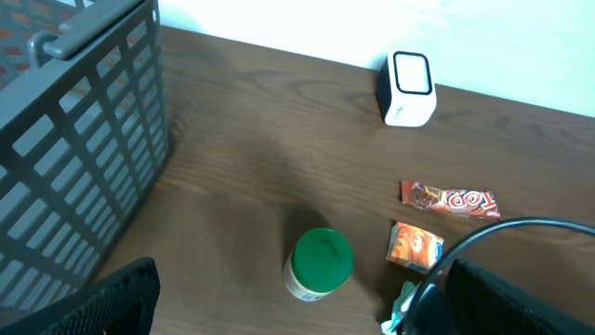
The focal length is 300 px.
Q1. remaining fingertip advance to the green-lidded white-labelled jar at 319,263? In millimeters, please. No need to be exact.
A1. About 171 millimeters.

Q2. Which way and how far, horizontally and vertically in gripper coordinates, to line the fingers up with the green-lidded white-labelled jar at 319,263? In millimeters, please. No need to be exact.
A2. 21 millimeters to the right / 158 millimeters down.

